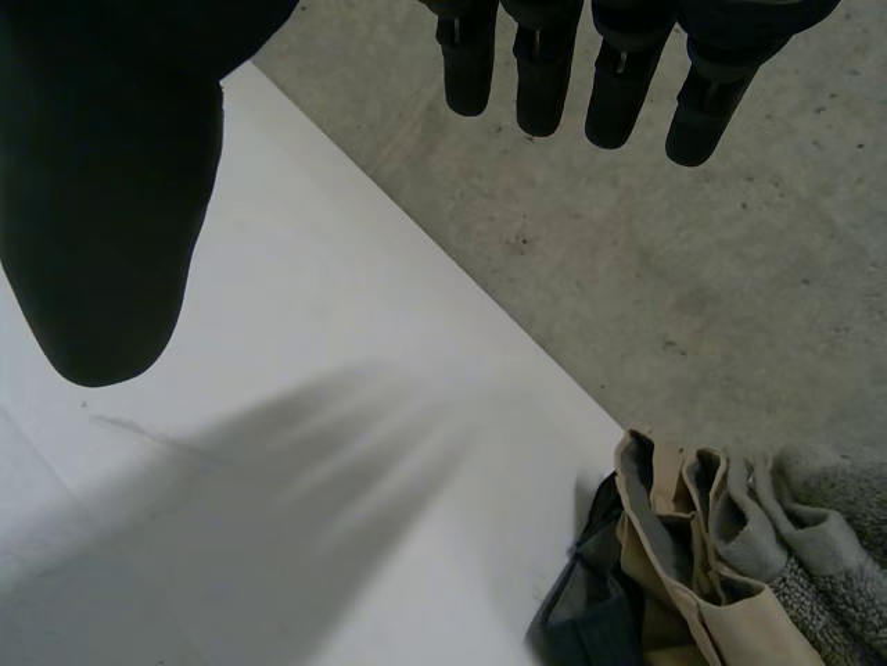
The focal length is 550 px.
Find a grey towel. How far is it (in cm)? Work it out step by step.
Pixel: (818, 534)
Edge pixels: (806, 569), (854, 535)
Span in the image = √((854 − 806)² + (569 − 535)²) = 59 px
Actual span ≈ 2.3 cm
Distance = focal length × actual span / span in the image = 550 × 2.3 / 59 = 21.4 cm
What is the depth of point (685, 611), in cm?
22.3
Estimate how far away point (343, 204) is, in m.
0.546
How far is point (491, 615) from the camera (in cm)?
25.6
